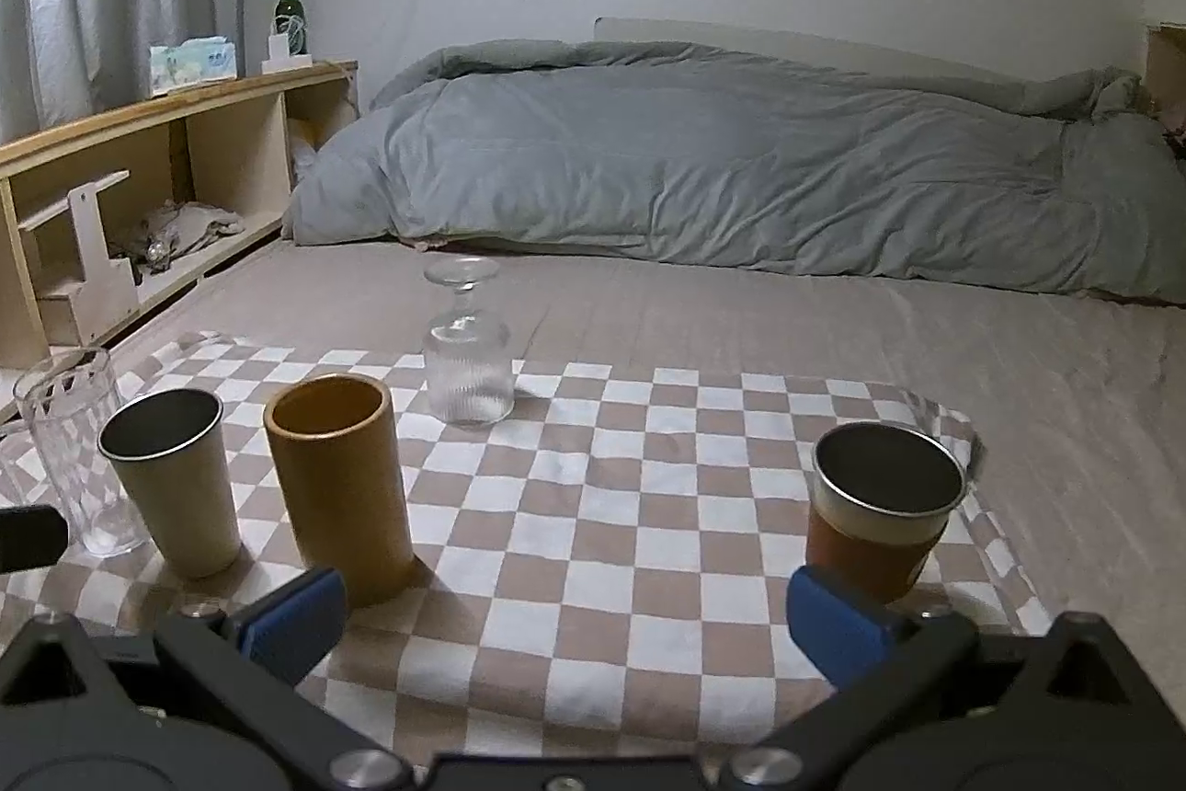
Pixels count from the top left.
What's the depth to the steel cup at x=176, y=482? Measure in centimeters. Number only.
34.0

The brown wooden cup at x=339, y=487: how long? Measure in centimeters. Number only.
13.5

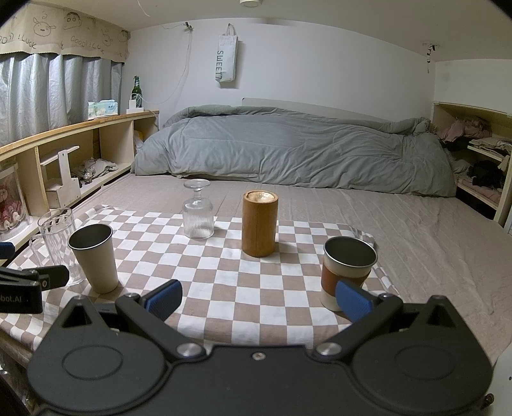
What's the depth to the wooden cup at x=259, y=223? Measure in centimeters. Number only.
44.6

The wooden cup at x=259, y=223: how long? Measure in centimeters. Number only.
13.4

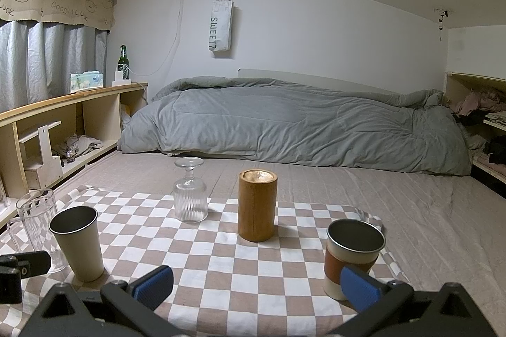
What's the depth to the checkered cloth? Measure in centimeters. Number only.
42.0

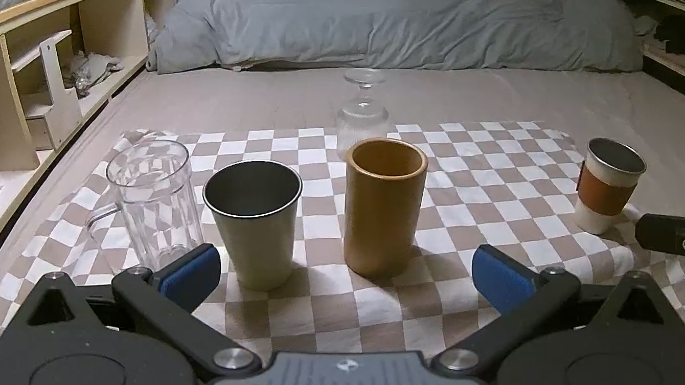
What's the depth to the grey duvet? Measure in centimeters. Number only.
113.9

